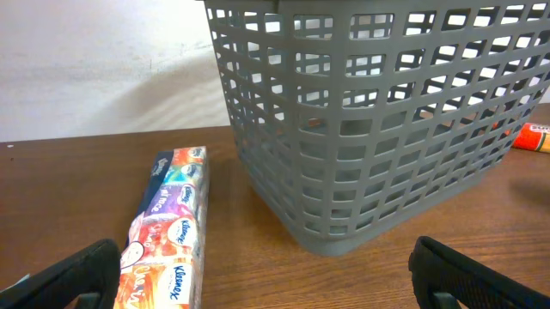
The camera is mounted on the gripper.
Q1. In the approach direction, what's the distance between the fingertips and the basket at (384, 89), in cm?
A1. 12.3

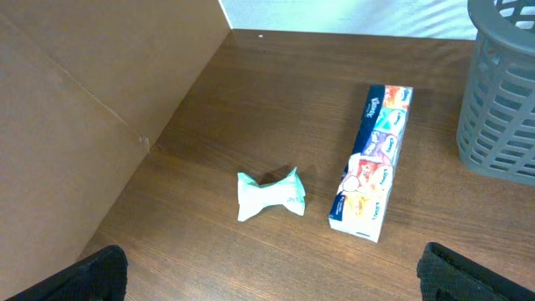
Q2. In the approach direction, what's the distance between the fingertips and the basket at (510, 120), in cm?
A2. 21.7

